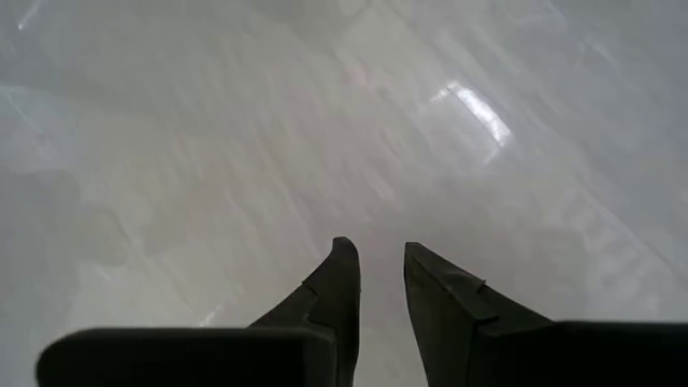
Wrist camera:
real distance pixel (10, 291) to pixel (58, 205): 6.9 centimeters.
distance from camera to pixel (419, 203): 15.6 centimeters.
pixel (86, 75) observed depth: 21.6 centimeters.
